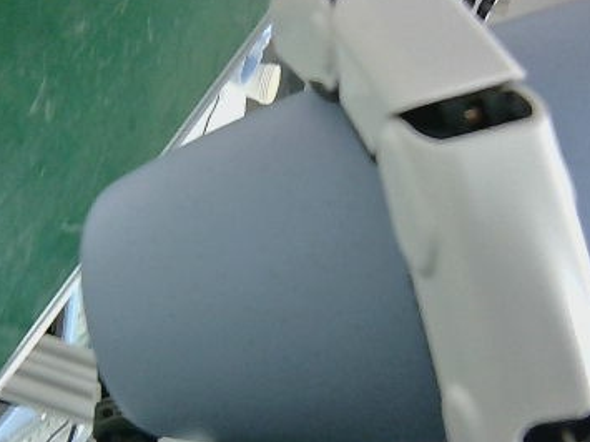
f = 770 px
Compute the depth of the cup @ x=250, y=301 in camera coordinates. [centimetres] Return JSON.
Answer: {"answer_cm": 11.3}
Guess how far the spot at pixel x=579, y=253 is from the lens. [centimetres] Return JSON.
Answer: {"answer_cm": 7.3}
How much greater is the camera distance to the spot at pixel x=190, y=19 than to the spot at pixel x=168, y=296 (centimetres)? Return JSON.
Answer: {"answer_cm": 43.0}
